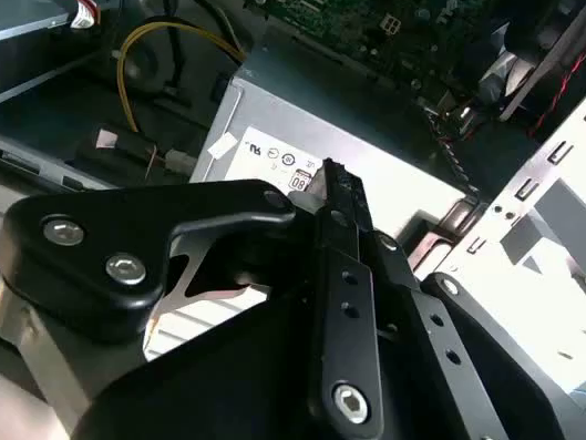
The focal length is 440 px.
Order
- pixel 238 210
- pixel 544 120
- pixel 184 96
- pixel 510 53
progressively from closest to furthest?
pixel 238 210 < pixel 544 120 < pixel 510 53 < pixel 184 96

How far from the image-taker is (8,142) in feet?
0.715

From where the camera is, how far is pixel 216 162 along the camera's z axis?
0.224 m

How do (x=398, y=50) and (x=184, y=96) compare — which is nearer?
(x=398, y=50)

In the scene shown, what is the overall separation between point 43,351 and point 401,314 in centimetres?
7.0

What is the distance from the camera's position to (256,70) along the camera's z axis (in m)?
0.222

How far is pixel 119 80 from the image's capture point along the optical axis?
0.953 feet

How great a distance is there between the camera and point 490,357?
0.101m

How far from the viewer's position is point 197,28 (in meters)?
0.302

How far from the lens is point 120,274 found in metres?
0.075

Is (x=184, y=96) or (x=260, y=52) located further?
(x=184, y=96)

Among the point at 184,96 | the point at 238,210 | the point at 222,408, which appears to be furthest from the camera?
the point at 184,96

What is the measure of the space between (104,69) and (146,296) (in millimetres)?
322

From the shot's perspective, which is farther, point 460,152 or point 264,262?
point 460,152

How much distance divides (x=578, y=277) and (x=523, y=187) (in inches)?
11.62

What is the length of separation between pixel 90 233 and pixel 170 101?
30.5 cm

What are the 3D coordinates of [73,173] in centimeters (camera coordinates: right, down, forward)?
(-11.1, -2.4, 22.3)

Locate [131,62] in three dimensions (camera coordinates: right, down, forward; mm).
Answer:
(-127, -124, 346)

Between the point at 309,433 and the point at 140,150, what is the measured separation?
0.197 m

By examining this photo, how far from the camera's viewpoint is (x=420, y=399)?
80 millimetres

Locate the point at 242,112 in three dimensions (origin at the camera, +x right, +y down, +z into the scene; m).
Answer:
(-0.024, -0.051, 0.209)

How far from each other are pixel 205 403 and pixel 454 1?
0.322 m

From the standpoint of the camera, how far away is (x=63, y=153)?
247 mm
